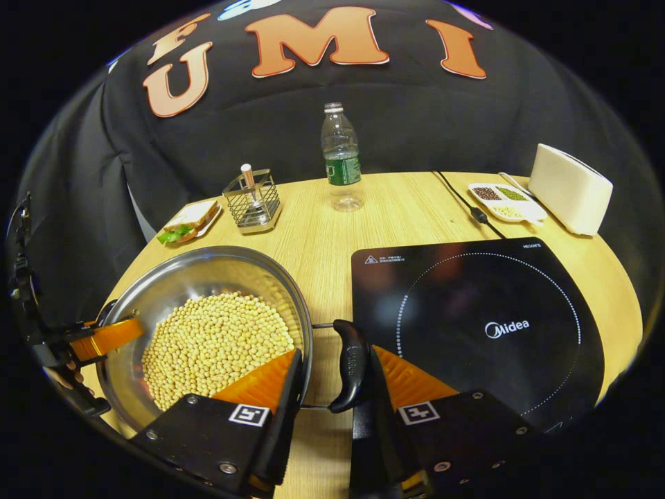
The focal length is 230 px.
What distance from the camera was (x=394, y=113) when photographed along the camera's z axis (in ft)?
1.53

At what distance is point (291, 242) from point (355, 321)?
21.9cm

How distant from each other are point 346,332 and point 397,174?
0.51 meters

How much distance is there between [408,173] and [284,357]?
0.56m

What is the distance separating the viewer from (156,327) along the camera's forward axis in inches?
7.96

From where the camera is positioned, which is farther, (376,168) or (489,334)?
(376,168)

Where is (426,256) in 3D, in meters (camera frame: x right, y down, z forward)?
(0.099, 0.007, 0.219)

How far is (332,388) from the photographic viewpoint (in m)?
0.16

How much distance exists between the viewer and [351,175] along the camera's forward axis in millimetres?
365

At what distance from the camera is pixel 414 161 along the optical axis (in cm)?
56.0

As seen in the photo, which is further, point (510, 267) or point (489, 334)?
point (510, 267)

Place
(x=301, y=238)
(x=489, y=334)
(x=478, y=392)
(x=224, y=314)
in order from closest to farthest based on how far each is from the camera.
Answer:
(x=478, y=392), (x=489, y=334), (x=224, y=314), (x=301, y=238)

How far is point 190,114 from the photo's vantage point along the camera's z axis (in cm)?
45.2

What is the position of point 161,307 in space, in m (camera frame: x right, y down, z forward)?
(-0.225, 0.085, 0.218)

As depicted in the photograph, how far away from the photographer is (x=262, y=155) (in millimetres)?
577

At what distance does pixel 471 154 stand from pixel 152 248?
3.089ft

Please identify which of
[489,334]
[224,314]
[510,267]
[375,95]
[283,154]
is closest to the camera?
[489,334]

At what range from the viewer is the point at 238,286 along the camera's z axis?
238 mm

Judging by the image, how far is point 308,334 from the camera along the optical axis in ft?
0.45

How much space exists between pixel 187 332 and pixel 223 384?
0.320ft

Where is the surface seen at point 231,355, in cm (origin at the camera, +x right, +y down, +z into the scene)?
(-10.0, 11.8, 18.0)

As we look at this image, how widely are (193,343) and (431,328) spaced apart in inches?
9.52
